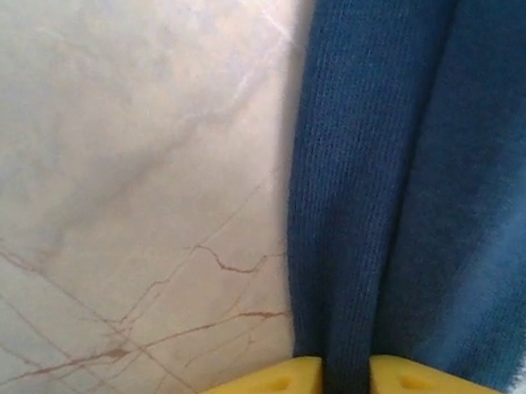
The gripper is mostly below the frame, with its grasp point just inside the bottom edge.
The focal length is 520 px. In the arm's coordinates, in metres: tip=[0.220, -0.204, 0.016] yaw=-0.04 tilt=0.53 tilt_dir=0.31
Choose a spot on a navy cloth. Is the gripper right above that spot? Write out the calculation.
Navy cloth: pixel (500, 7)
Where the gripper would land: (343, 383)
Gap right in the image: about 0.021 m
Gap up in the image: about 0.064 m
Image right, in the arm's axes = (cos(yaw), sin(yaw)) = (cos(-0.04), sin(-0.04)) = (0.999, -0.040)
Image up, in the arm's axes = (-sin(yaw), cos(yaw)) = (0.040, 0.999)
Move = gap right * image right + gap up * image up = 0.021 * (0.999, -0.040) + 0.064 * (0.040, 0.999) = (0.024, 0.063) m
New position = tip + move = (0.220, -0.204) + (0.024, 0.063) = (0.244, -0.141) m
Length of the move = sqrt(0.024^2 + 0.063^2) = 0.067 m
Lined up (within 0.02 m)? 0.067 >= 0.02, so no
